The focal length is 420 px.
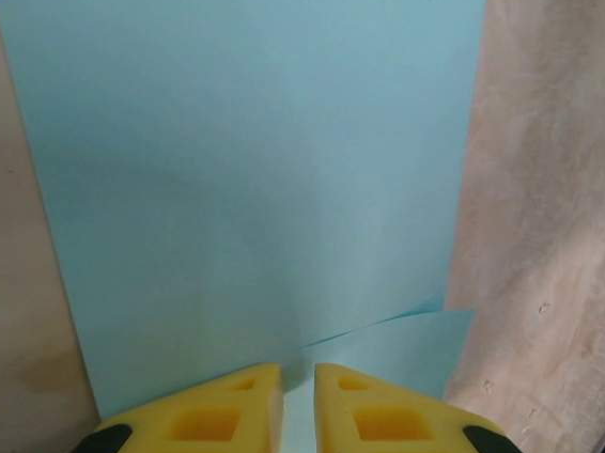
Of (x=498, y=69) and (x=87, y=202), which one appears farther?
(x=498, y=69)

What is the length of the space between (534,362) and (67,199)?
0.233m

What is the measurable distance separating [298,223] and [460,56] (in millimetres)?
67

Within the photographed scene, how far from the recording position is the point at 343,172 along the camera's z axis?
0.305ft

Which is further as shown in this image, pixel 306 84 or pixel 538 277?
pixel 538 277

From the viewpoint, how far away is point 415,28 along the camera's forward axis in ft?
0.322

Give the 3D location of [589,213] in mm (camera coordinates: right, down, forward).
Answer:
(150, -7, 221)

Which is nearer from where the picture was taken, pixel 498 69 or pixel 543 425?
pixel 498 69

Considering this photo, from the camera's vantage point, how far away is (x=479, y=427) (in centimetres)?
6.3

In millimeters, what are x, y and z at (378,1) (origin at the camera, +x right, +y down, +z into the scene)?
(16, -47, 89)

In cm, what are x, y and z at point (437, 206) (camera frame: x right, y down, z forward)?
(3.9, -0.6, 12.2)

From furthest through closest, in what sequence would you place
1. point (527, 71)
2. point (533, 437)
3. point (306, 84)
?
point (533, 437), point (527, 71), point (306, 84)

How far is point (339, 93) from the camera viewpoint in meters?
0.087

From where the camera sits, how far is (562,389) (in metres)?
0.268

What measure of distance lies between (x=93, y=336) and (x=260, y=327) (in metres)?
0.033

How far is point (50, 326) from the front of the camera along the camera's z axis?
6.0cm

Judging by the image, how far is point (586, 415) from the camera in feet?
1.102

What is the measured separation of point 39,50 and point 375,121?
0.067m

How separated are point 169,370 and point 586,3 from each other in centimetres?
19.0

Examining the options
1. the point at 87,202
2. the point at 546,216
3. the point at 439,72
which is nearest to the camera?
the point at 87,202

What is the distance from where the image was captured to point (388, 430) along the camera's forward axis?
72 millimetres

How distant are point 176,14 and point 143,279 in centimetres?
4.1

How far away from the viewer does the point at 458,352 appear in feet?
0.503
